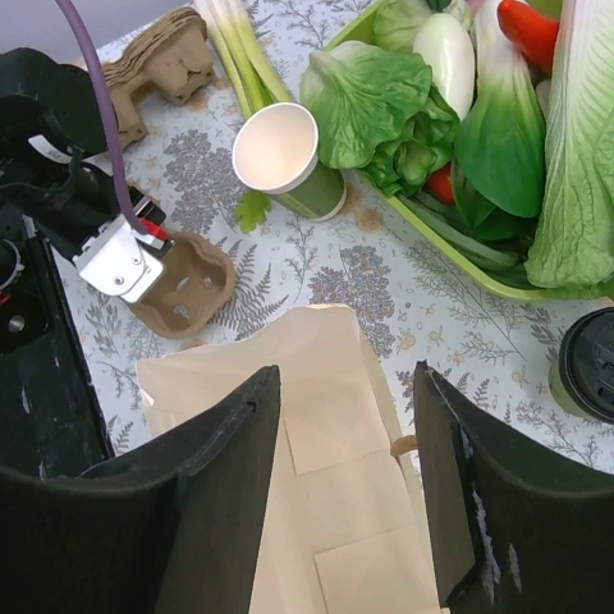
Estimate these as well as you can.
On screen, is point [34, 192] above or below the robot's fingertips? above
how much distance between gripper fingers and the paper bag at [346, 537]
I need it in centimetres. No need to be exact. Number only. 37
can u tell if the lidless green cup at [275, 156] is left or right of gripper left
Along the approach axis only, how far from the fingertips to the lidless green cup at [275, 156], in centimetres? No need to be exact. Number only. 33
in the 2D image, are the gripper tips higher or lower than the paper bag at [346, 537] higher
